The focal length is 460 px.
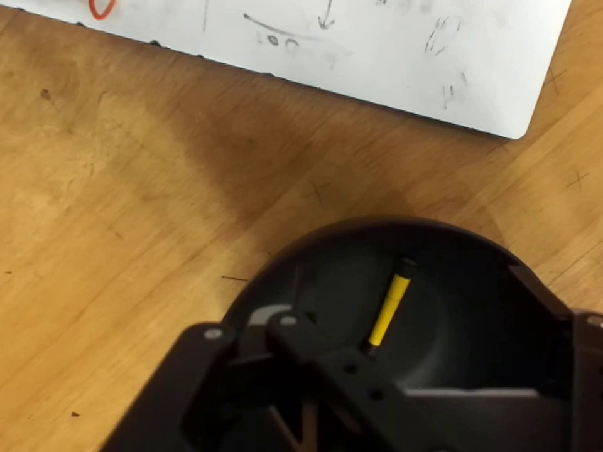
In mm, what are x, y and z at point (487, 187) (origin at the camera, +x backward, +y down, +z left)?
(-266, -23, -109)

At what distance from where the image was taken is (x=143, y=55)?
24.4cm

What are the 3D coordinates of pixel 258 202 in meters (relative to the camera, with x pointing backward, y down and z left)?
(-0.266, -0.013, 0.024)

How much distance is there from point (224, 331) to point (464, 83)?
0.197m

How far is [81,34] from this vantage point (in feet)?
0.791

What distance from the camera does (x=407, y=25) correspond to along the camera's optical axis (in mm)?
237

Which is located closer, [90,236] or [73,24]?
[73,24]

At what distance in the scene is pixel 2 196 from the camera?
0.262 meters

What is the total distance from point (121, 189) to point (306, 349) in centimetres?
19.3

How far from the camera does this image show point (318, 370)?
0.306 ft

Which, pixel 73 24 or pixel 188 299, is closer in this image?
pixel 73 24

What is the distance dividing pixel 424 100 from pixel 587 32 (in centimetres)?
9.6

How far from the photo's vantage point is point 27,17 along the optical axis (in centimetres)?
23.9

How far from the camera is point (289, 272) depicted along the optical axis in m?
0.226

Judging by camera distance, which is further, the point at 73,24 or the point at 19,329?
the point at 19,329

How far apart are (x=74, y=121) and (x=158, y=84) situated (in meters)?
0.049

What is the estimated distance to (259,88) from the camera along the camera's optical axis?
9.82 inches

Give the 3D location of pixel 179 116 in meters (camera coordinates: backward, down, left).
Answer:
(-0.252, -0.059, 0.065)

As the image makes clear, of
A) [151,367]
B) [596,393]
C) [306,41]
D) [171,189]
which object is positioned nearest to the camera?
[596,393]

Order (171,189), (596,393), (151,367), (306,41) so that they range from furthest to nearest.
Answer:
1. (151,367)
2. (171,189)
3. (306,41)
4. (596,393)

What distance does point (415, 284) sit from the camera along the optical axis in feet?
0.882

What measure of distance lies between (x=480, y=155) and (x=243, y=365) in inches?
7.98
